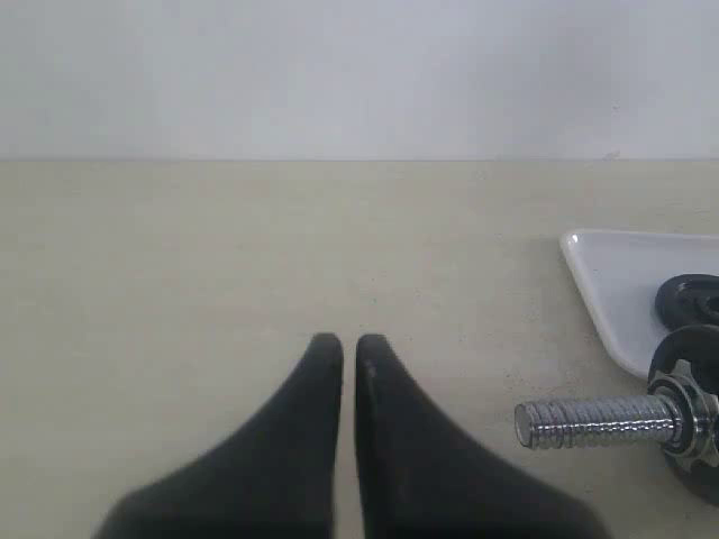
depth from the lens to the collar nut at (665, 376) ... 29.0 centimetres
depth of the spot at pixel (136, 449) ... 32.2 centimetres
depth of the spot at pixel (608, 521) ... 28.9 centimetres
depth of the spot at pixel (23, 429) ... 33.4 centimetres
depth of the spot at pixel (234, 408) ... 35.1 centimetres
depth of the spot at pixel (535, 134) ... 65.2 centimetres
